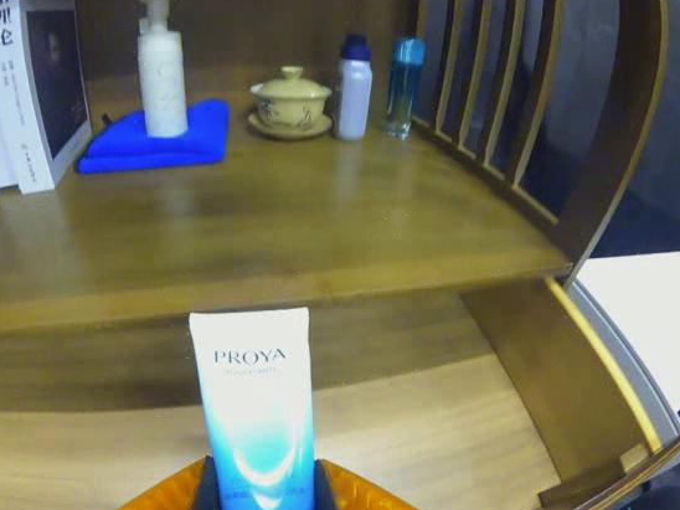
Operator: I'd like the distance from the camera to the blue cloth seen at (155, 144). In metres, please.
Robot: approximately 0.330 metres
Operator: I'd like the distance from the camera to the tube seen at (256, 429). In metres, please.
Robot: approximately 0.113 metres
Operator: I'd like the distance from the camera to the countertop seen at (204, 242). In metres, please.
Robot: approximately 0.253 metres
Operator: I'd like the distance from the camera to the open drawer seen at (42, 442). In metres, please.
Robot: approximately 0.210 metres
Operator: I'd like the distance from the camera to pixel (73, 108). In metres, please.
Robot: approximately 0.333 metres
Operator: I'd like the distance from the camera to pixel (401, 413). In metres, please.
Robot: approximately 0.295 metres
